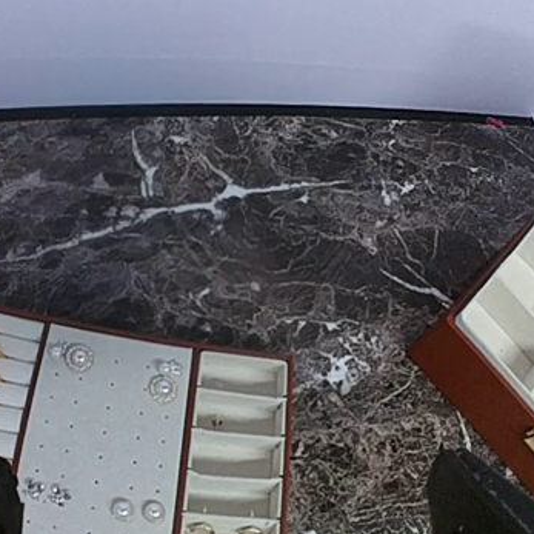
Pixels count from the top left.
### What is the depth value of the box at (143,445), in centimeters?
approx. 27.0 centimeters

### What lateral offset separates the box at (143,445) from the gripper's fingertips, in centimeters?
left: 4.2 centimeters

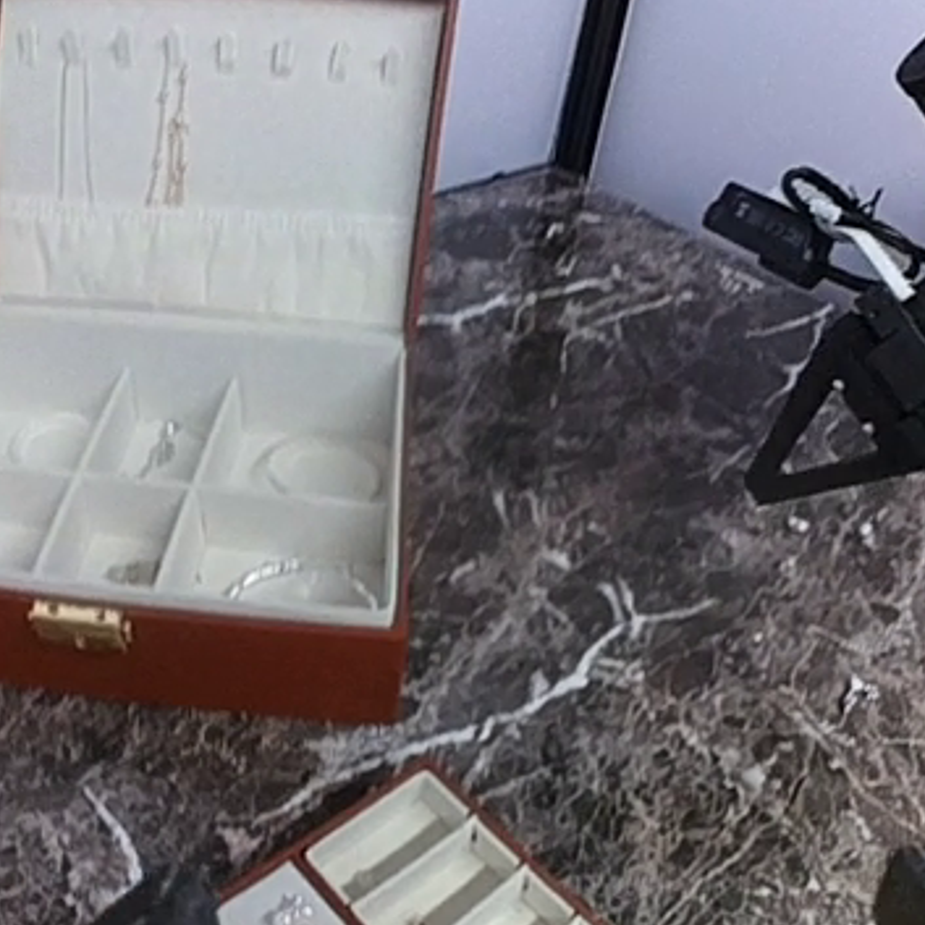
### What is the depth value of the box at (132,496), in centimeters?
approx. 35.6 centimeters

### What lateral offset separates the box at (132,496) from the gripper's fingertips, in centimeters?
left: 17.4 centimeters

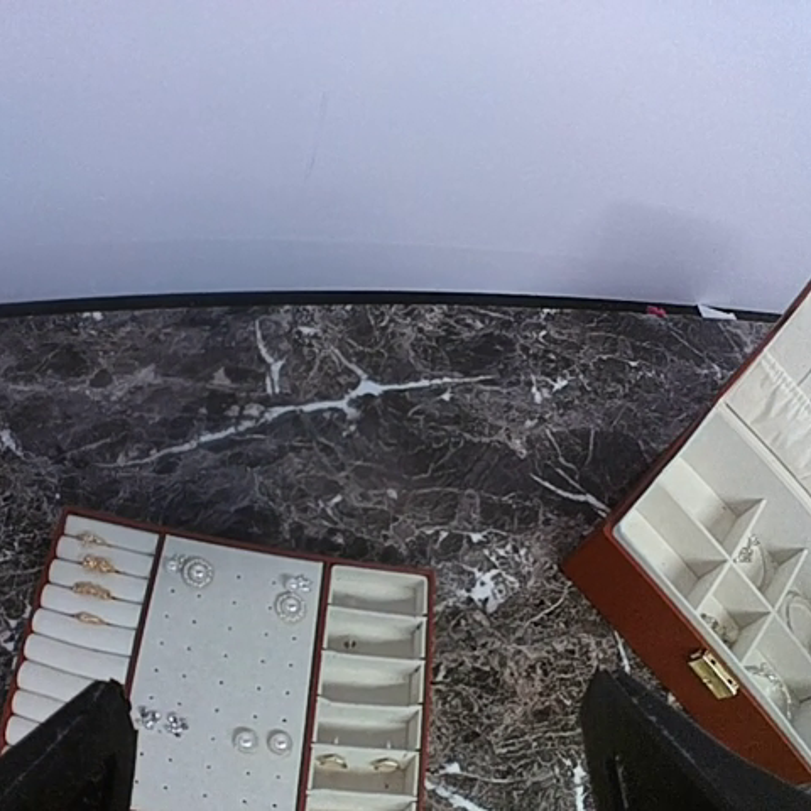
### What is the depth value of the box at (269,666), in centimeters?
approx. 26.9 centimeters

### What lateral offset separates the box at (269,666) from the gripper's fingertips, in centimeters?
left: 4.2 centimeters

